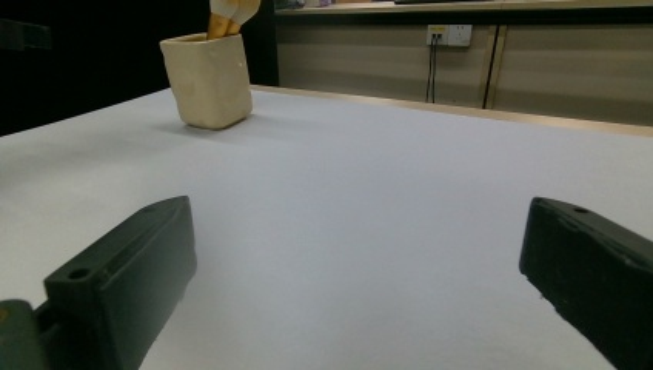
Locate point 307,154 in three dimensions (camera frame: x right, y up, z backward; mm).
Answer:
(-19, 31, -352)

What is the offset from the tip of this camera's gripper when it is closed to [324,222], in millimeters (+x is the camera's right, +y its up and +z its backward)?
(-10, -21, -135)

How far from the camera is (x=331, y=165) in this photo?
32.7 cm

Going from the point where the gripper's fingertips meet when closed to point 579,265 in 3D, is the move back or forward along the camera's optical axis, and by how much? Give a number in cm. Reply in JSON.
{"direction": "back", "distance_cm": 4.0}

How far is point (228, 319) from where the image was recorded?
179 millimetres

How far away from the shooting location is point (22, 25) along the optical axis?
1.109 ft

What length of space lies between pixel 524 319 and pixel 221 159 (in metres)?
0.298

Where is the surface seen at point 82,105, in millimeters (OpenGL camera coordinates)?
(-576, 187, -787)

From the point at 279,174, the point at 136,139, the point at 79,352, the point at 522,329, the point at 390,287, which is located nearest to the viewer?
the point at 79,352

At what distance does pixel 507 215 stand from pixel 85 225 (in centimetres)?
32.3

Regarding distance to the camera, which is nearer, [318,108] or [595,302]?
[595,302]

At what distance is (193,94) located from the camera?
40.8cm

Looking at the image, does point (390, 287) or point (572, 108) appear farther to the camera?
point (572, 108)

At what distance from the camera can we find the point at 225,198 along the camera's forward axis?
28.7cm

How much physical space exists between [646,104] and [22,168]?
5.599 feet

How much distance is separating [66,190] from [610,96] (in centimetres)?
161.2

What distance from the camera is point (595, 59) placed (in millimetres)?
1192

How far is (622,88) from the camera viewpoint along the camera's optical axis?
47.00 inches

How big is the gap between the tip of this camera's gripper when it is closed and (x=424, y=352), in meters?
0.092

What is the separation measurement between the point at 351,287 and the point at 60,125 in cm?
52.6

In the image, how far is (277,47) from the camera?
5.756 ft

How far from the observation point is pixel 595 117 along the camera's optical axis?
4.185 feet

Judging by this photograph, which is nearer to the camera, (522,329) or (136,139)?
(522,329)

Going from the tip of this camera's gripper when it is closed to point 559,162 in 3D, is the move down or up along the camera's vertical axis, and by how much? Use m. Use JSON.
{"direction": "up", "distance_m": 0.027}

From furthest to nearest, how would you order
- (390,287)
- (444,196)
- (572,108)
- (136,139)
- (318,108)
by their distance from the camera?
1. (572,108)
2. (318,108)
3. (136,139)
4. (444,196)
5. (390,287)

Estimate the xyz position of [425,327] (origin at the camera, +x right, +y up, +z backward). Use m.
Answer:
(0.050, -0.072, -0.167)

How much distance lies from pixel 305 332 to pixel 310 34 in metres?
1.681
